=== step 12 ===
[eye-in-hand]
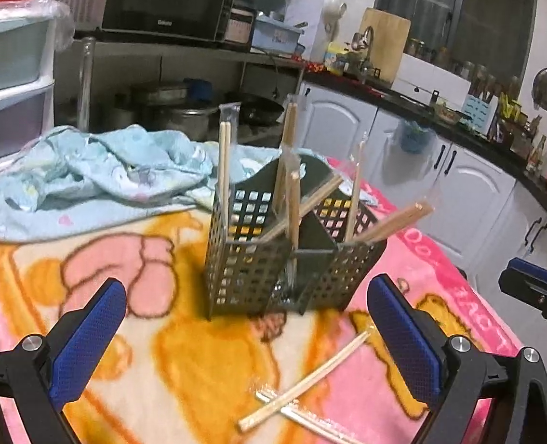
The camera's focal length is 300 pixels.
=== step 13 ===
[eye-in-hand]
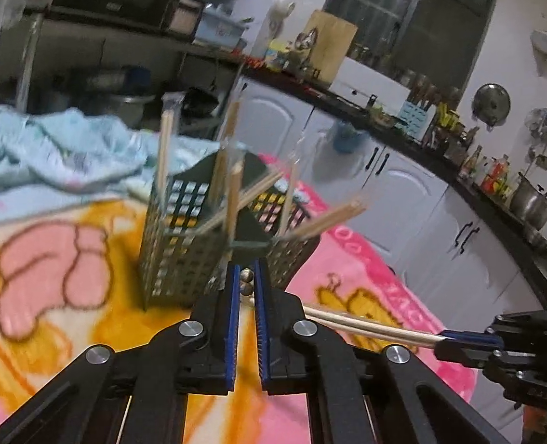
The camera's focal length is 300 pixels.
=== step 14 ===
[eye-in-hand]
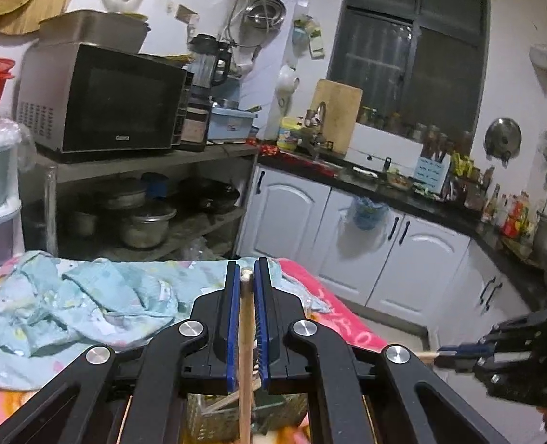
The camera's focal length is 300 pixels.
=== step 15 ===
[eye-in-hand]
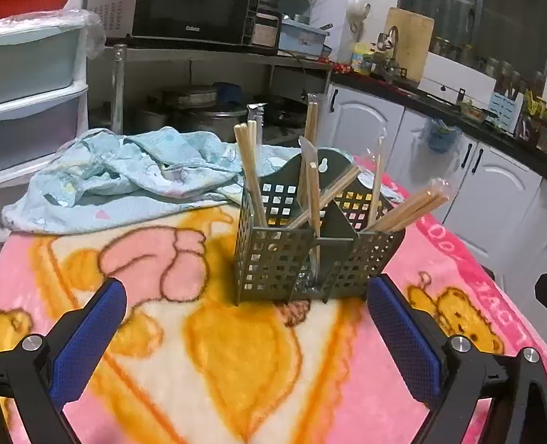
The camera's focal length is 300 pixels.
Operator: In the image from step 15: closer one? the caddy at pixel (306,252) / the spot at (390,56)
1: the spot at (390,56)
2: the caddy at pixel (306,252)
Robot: 2
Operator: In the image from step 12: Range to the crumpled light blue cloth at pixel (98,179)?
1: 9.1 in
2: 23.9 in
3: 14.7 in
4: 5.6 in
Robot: 3
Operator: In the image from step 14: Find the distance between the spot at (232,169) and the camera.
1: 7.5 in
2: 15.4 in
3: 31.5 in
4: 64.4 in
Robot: 4
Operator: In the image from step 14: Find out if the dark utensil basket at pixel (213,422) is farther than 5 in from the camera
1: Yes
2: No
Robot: 1
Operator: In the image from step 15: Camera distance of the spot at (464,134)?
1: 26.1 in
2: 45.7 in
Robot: 2
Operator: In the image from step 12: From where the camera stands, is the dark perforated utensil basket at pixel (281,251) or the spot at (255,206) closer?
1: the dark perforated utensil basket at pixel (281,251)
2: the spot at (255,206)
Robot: 1
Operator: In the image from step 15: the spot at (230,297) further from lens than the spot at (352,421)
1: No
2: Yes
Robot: 2
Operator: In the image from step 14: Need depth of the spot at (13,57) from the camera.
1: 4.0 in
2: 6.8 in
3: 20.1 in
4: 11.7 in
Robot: 3
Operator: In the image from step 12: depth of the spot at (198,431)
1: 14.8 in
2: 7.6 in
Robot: 2
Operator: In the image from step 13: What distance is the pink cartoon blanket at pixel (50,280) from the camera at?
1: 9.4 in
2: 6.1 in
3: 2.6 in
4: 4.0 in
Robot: 1
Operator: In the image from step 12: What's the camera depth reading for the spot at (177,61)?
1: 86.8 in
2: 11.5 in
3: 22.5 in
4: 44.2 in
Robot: 4
